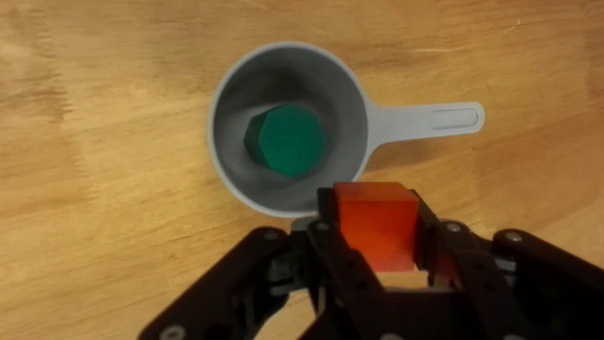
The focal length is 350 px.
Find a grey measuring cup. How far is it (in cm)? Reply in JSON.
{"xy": [288, 72], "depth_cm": 20.0}
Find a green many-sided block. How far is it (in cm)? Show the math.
Location: (284, 140)
Endpoints: (272, 169), (300, 106)
Apparent size = √((300 − 272)² + (169 − 106)²) = 69 px
True size ≈ 3.7 cm
Depth = focal length × true size / apparent size = 350 × 3.7 / 69 = 18.8 cm
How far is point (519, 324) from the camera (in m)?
0.074
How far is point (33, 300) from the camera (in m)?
0.191
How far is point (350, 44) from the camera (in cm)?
24.4
